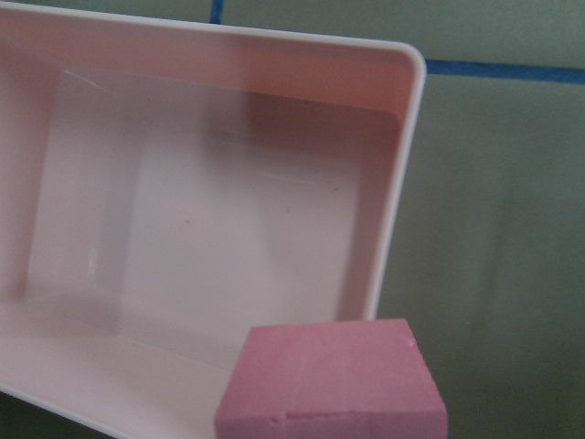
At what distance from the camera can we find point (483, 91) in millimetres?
286

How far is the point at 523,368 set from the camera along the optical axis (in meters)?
0.281

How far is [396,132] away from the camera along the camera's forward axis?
0.980 ft

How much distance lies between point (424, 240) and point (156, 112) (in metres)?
0.234

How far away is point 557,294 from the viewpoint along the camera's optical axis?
0.276 m

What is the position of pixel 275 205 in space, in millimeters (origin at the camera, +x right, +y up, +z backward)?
(-14, 10, -321)

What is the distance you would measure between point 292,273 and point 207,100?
0.498 ft

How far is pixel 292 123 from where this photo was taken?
318 millimetres

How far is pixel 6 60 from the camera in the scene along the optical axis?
1.034 ft

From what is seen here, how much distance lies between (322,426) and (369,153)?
222 millimetres

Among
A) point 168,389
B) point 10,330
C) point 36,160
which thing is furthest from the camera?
point 36,160

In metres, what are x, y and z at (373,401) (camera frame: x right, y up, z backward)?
(0.022, -0.050, -0.116)

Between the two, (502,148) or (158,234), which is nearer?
(502,148)

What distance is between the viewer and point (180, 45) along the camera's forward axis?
25.1cm

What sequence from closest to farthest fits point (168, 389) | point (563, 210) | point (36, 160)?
point (563, 210)
point (168, 389)
point (36, 160)

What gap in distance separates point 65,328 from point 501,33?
0.398 metres

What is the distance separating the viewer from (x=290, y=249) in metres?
0.317

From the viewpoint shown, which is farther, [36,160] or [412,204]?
[36,160]

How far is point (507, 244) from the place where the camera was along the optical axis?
0.283 metres

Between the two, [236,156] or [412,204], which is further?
[236,156]

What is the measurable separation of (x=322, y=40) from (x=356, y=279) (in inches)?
6.51

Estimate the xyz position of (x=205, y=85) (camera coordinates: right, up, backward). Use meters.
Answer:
(-0.069, 0.103, -0.328)
